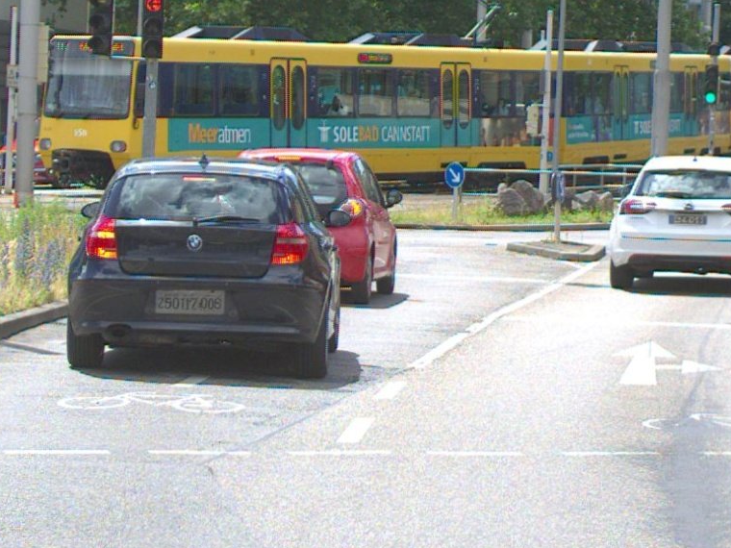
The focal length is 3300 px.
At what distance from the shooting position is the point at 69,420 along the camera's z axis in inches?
703

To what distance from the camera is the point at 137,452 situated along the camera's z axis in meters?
16.2

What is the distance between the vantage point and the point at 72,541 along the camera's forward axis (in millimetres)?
12847

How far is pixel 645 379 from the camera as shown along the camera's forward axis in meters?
22.2

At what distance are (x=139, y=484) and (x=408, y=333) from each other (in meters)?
12.3

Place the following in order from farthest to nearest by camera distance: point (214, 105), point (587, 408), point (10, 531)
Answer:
point (214, 105) > point (587, 408) > point (10, 531)

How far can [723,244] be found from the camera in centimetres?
3529

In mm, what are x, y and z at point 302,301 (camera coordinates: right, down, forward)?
(-397, 173, 20953)

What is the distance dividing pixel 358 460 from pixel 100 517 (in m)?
2.84

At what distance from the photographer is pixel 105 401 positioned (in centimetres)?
1901

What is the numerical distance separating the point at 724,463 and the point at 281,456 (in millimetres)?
2220

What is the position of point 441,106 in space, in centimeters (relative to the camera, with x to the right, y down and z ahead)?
(182, -401, 7940)

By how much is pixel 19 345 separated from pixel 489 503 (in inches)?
367

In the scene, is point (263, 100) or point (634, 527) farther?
point (263, 100)

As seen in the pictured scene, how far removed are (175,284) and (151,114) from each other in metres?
49.2

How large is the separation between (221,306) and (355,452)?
14.7 feet

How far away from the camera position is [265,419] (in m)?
18.2

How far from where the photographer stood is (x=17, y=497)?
1396 centimetres

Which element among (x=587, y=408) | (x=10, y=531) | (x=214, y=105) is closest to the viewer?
(x=10, y=531)

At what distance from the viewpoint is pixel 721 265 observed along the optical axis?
119 feet

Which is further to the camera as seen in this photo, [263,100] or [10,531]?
[263,100]

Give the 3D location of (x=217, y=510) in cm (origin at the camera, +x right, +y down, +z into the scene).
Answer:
(-62, 98, 1379)
